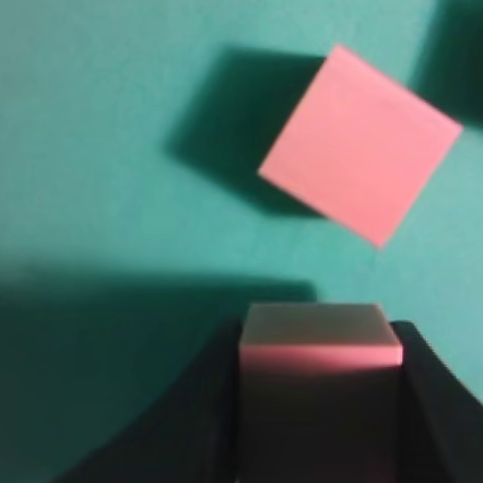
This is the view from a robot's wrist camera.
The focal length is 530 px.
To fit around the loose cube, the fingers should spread 3.1 centimeters.
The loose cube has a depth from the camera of 11.0 centimeters.
